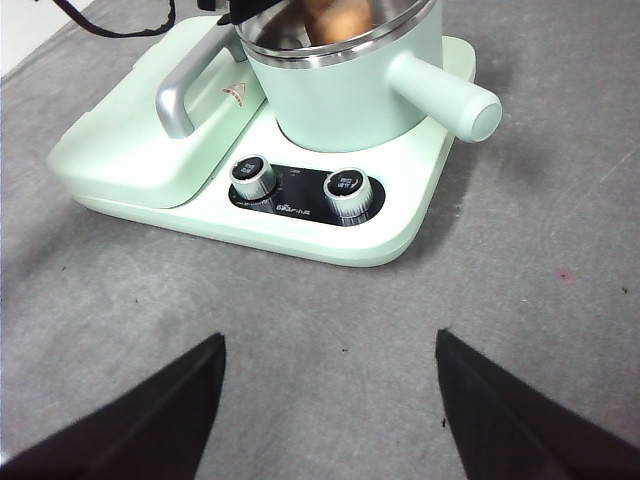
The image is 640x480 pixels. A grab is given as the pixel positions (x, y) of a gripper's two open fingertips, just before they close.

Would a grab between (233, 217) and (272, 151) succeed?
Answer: No

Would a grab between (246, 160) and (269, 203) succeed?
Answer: Yes

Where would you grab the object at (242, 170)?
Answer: [[220, 176], [290, 194]]

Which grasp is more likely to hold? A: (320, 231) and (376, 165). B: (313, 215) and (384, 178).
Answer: B

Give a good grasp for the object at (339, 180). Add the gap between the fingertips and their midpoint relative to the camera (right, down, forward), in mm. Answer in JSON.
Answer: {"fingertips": [[314, 209], [385, 185]], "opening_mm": 55, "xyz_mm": [16, -30, 332]}

